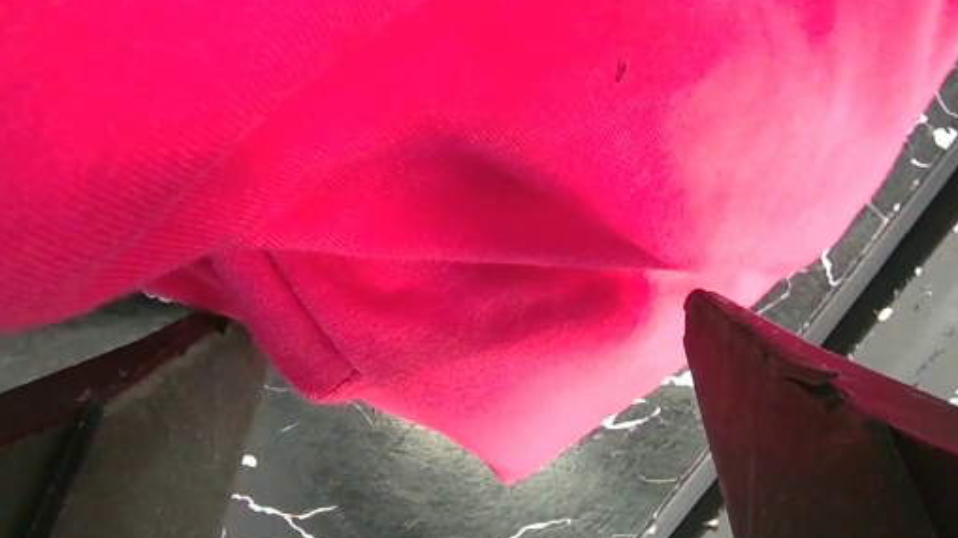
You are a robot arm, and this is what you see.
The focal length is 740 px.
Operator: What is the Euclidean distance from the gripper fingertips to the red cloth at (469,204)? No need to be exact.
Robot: It's 4 centimeters.
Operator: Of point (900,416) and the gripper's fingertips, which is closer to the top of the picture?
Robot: The gripper's fingertips are closer to the top edge than point (900,416).
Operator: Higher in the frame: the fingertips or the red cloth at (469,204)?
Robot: In the frame, the red cloth at (469,204) appears higher than the fingertips.
